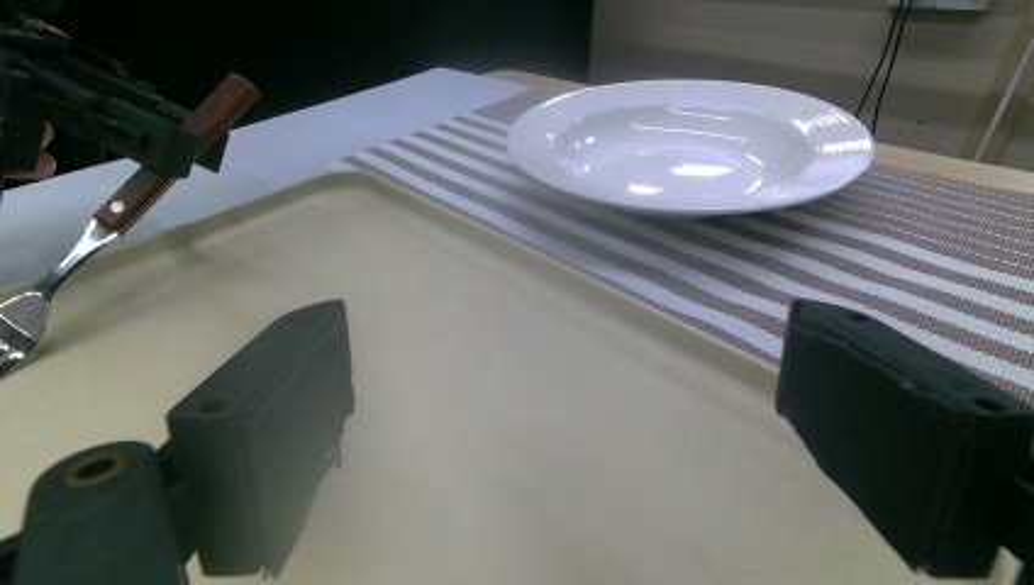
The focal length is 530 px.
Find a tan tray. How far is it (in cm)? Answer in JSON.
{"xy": [576, 454], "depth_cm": 18.0}
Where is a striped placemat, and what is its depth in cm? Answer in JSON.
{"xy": [910, 249], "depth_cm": 26.5}
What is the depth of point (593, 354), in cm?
21.8
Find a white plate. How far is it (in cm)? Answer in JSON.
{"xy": [669, 147], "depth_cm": 37.8}
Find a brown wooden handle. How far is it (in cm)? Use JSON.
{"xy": [230, 98], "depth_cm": 26.3}
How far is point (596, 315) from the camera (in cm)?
23.6
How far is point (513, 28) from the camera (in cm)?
111.0
